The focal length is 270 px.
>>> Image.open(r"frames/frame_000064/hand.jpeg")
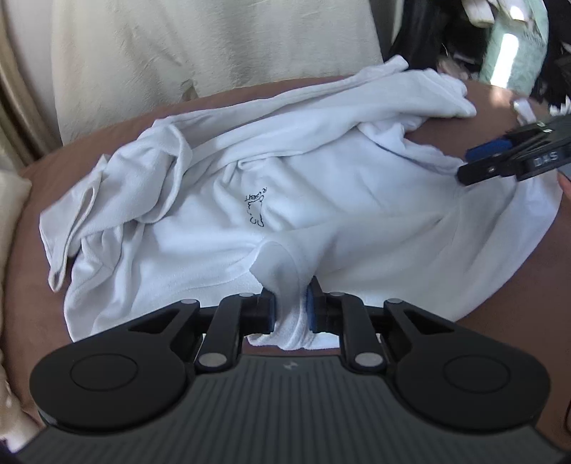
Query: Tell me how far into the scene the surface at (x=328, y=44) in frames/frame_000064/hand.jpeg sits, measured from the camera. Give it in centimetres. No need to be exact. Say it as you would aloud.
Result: Fifty-two centimetres.
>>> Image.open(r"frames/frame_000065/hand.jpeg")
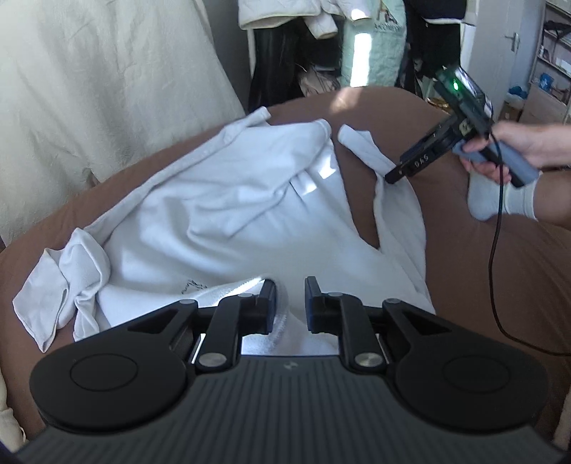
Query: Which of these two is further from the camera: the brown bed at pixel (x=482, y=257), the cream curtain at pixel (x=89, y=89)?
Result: The cream curtain.
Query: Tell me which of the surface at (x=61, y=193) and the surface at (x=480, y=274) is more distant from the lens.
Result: The surface at (x=61, y=193).
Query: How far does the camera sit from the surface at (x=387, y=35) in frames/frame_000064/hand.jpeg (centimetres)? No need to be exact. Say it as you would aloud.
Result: Sixty-six centimetres.
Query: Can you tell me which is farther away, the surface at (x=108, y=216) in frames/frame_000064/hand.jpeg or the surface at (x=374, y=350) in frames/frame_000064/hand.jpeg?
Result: The surface at (x=108, y=216) in frames/frame_000064/hand.jpeg.
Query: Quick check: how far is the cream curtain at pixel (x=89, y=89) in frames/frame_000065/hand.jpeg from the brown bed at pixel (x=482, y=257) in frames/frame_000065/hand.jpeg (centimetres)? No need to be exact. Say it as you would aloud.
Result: Ninety centimetres.
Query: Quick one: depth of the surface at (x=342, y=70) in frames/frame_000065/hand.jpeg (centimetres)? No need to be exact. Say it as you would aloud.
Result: Ninety-nine centimetres.
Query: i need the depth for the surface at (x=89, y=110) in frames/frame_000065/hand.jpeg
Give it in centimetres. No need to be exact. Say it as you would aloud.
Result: Forty-seven centimetres.
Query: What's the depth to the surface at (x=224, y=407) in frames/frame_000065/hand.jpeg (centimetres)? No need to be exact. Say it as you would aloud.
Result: Five centimetres.
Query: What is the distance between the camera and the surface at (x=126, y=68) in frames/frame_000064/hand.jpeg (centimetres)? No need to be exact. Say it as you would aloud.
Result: Forty-five centimetres.
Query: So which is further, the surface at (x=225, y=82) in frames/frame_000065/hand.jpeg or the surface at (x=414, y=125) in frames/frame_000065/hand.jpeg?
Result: The surface at (x=225, y=82) in frames/frame_000065/hand.jpeg.
